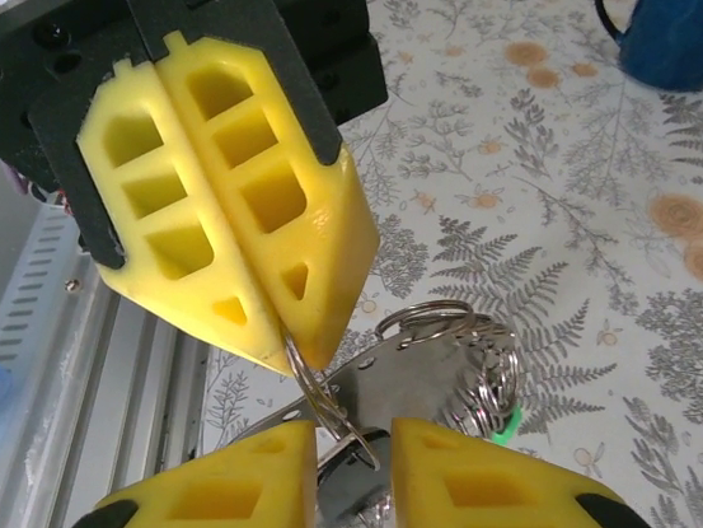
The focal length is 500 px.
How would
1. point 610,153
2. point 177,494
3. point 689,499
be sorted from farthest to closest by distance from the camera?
point 610,153, point 689,499, point 177,494

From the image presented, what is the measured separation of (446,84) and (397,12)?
14.1cm

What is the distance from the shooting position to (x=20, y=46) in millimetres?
98

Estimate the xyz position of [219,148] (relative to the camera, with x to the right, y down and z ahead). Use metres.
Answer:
(-0.024, -0.021, 0.091)

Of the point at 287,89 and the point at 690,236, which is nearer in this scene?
the point at 287,89

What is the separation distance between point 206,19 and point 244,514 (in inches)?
3.44

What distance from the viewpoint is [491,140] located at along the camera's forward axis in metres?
0.40

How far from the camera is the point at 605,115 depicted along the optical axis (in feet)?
1.33

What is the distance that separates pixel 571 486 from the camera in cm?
6.5

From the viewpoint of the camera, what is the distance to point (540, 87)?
0.43 m

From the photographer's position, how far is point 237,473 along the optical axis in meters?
0.07

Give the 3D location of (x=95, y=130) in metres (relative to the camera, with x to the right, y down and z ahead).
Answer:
(-0.049, -0.025, 0.093)

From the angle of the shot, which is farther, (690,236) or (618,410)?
(690,236)

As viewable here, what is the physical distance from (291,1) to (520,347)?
23.7 centimetres

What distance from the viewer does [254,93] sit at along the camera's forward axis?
0.09m

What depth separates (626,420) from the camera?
0.26m

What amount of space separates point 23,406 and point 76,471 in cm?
6.0
